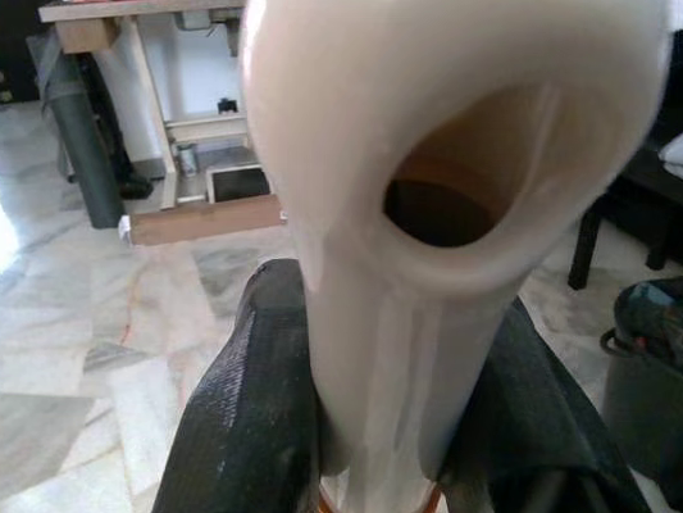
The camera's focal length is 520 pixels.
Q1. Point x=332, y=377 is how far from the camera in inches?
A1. 2.4 in

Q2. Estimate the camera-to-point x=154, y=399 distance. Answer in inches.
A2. 44.1 in

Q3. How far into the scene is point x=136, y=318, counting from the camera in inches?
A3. 53.3 in

